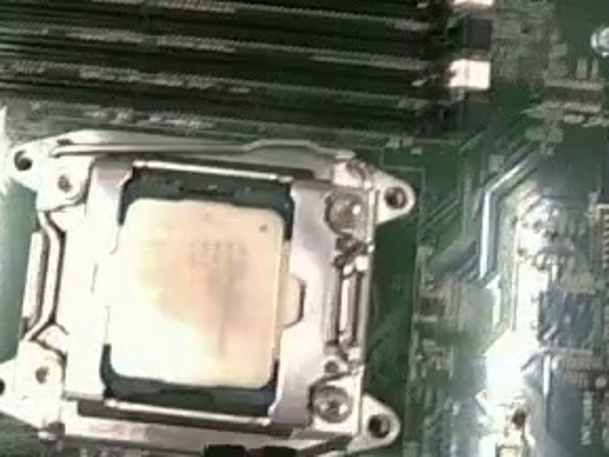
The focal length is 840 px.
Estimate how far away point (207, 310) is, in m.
0.20
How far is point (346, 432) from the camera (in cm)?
19.9
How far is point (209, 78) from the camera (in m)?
0.21
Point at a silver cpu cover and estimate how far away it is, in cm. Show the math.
Location: (197, 306)
Opposite edges: (28, 283), (367, 305)
Apparent span = √((367 - 28)² + (305 - 283)²) = 340 px
Physical span ≈ 8.2 cm
Distance from the camera = focal length · physical span / apparent span = 840 · 8.2 / 340 = 20.3 cm
